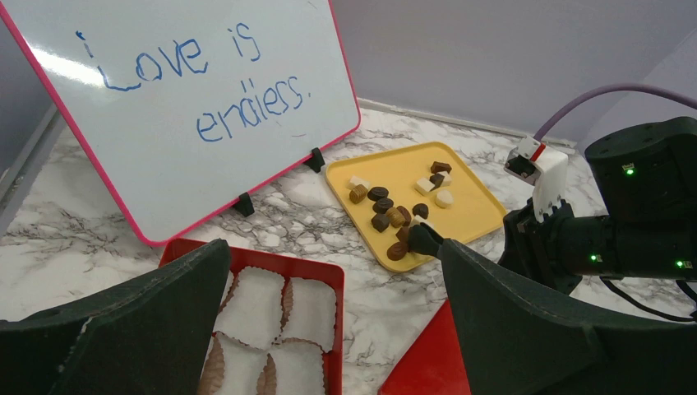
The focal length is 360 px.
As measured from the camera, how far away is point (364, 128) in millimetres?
715

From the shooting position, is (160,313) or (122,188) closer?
(160,313)

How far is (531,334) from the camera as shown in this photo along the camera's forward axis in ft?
0.25

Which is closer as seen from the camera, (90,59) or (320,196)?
(90,59)

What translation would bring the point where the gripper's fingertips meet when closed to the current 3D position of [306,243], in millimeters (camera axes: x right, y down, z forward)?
(-57, 40, 352)

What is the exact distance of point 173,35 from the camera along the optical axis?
404mm

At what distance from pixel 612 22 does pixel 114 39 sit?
34.35 inches

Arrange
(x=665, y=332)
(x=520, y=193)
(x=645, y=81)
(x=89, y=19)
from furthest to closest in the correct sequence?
(x=645, y=81), (x=520, y=193), (x=89, y=19), (x=665, y=332)

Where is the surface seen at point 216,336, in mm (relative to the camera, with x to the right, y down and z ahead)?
(-144, 143, 377)

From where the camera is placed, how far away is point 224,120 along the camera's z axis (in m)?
0.46

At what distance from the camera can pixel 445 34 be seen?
692mm

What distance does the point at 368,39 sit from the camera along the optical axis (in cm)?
68.1

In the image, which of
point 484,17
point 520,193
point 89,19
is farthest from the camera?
point 520,193

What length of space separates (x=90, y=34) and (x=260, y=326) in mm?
343

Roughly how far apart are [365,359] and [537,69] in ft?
2.36

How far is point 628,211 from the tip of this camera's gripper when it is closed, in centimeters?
25.8

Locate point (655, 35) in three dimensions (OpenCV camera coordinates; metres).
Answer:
(0.648, -0.354, 0.753)

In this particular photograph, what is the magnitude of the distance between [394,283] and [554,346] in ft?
1.46

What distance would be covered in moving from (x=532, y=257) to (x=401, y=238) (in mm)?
221

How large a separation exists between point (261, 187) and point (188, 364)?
0.41 metres

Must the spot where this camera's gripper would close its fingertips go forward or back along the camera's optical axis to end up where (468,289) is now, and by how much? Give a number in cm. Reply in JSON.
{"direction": "back", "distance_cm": 3.3}

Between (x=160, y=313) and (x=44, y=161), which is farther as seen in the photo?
(x=44, y=161)

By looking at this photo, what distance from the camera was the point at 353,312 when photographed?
46.0 centimetres

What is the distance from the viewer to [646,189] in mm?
261

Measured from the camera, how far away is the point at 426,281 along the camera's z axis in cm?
52.6

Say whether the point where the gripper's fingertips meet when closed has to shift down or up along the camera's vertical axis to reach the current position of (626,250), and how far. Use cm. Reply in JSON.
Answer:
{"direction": "down", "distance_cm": 2.1}

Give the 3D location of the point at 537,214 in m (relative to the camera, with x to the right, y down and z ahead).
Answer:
(0.180, 0.012, 0.345)
